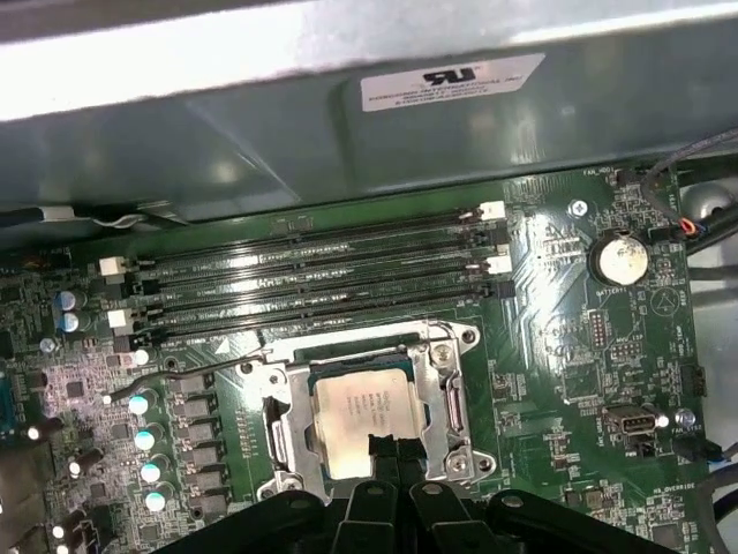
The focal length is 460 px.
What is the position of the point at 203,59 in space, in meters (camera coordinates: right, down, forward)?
(-0.025, -0.034, 0.069)

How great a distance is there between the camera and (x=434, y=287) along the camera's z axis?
19.1 cm

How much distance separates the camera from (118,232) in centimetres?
19.1

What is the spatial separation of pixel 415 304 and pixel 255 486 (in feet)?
0.346

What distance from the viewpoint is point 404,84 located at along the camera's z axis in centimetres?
7.9

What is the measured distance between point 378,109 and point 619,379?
0.551 ft

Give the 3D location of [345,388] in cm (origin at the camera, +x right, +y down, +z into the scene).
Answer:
(-1.0, 4.3, 18.6)

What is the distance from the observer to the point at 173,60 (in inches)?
2.72

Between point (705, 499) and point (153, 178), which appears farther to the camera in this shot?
point (705, 499)

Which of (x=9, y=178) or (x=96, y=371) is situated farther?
(x=96, y=371)

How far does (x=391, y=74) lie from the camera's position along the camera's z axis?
7.4 cm

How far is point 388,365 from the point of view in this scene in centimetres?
18.8

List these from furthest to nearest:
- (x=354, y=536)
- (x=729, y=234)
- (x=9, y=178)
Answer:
(x=729, y=234) > (x=9, y=178) > (x=354, y=536)

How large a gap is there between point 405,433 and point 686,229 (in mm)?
135

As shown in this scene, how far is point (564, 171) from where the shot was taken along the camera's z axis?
0.613 feet

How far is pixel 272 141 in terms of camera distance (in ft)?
0.333

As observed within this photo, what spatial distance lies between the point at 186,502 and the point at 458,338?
13.8 cm

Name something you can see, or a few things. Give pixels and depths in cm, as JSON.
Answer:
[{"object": "cpu", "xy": [367, 405], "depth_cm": 18.7}, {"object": "motherboard socket", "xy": [451, 398], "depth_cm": 18.9}]
